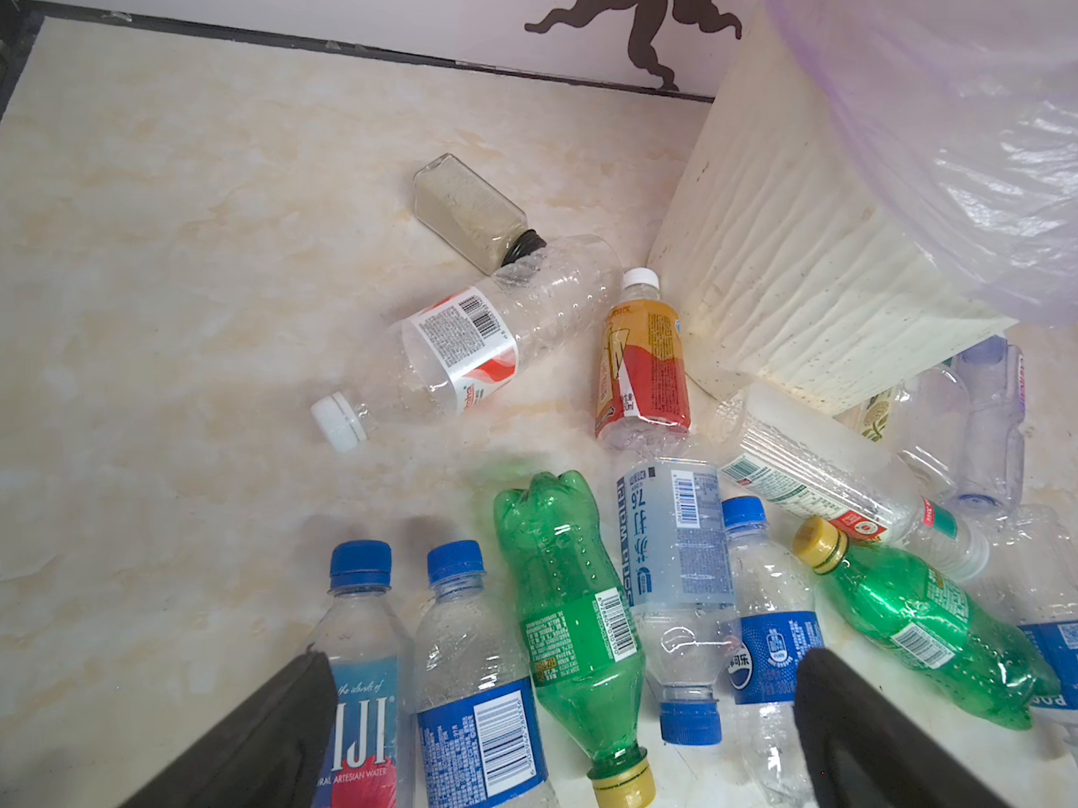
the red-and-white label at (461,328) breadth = 4.6 centimetres.
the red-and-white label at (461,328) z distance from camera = 29.5 centimetres.
